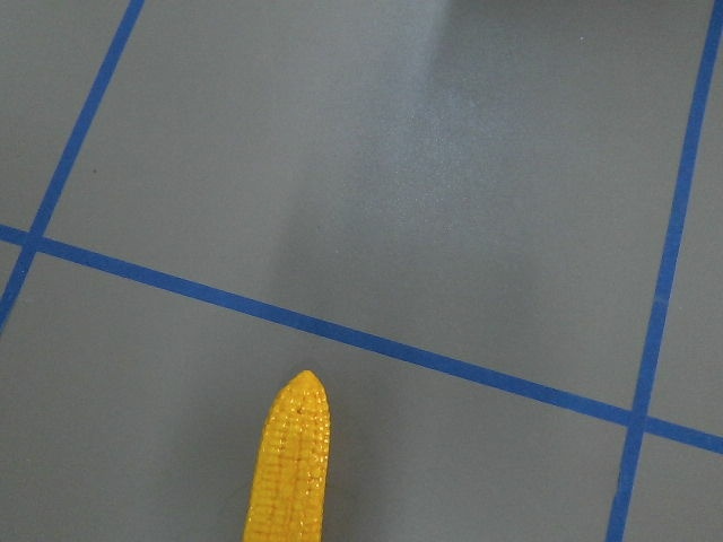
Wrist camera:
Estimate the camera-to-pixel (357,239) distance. 33.8 centimeters.
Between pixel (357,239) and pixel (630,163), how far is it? 19.1 centimeters.
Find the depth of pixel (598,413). 32.1 centimeters.
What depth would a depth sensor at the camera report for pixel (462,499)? 31.2 centimeters.
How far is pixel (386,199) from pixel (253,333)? 12.2 centimeters.
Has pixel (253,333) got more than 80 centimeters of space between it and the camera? Nope.
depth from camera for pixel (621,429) 32.0 centimeters.
